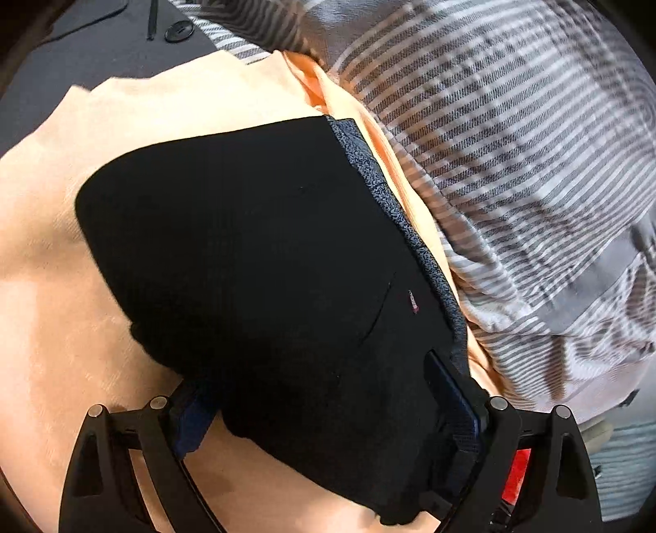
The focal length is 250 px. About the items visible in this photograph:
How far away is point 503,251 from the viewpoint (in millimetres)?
218

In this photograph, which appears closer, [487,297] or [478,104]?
[478,104]

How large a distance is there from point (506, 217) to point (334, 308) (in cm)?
19.3

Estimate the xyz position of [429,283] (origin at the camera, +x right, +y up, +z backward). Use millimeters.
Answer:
(83, -4, -196)

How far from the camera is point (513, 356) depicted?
28.6 cm

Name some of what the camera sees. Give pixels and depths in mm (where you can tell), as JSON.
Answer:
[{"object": "peach cloth", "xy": [61, 307]}, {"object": "grey-and-white striped fabric", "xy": [512, 144], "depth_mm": 147}]

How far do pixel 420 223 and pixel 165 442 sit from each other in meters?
0.240

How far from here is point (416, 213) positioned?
0.724ft

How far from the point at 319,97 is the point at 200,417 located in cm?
23.3

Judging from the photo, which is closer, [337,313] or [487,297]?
[337,313]

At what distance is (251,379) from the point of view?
0.103m

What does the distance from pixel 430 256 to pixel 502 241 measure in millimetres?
101

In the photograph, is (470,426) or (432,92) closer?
(470,426)

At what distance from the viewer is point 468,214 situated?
0.700 ft

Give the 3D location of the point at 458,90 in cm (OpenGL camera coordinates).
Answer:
(10.5, 15.1, -13.8)

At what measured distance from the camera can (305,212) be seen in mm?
131

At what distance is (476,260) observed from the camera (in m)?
0.239

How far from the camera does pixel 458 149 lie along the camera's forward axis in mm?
175
